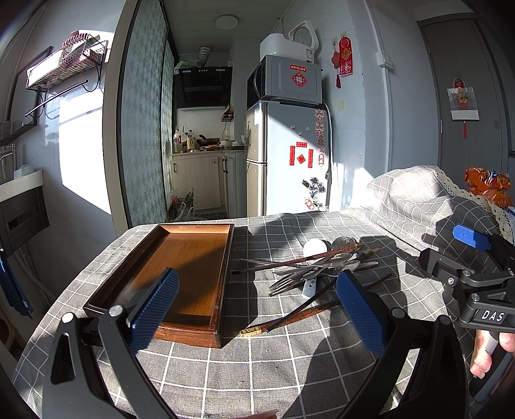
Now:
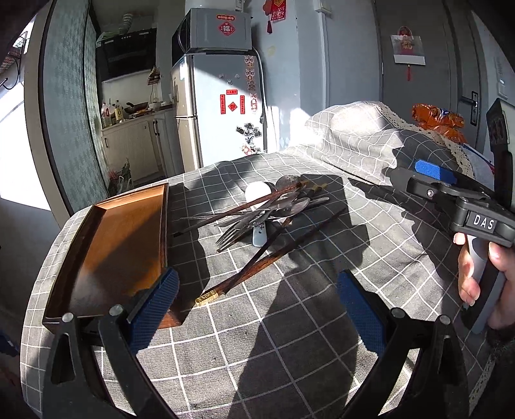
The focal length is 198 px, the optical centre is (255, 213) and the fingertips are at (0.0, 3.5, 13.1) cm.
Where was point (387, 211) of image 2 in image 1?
[428, 280]
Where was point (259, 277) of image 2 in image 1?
[300, 324]
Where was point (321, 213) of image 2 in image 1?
[368, 276]
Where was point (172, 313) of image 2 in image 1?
[215, 336]
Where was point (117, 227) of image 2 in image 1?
[179, 251]
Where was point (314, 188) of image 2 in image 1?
[366, 251]
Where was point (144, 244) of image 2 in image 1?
[203, 273]
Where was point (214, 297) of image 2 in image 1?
[257, 332]
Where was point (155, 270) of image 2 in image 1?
[209, 298]
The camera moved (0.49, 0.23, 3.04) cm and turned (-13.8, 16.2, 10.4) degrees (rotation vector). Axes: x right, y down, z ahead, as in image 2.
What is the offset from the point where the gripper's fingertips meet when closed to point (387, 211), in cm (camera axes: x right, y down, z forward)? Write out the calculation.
Match in image 1: (428, 280)
Lens distortion: too large to triangulate
Estimated depth ≈ 27.3 cm
Right of the camera ≈ 21.6 cm
Down from the camera ≈ -0.3 cm
From the fingertips = (right, down, depth) − fingertips = (21.6, -0.3, 27.3) − (0.0, 3.5, 13.1) = (21.6, -3.8, 14.2) cm
Between the fingers? no
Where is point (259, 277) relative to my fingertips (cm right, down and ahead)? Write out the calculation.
Match in image 1: (300, 324)
Lens distortion: too large to triangulate
Estimated depth ≈ 19.7 cm
Right of the camera ≈ 0.4 cm
Down from the camera ≈ 6.6 cm
From the fingertips = (right, down, depth) − fingertips = (0.4, 6.6, 19.7) − (0.0, 3.5, 13.1) = (0.4, 3.1, 6.6) cm
Between the fingers? no
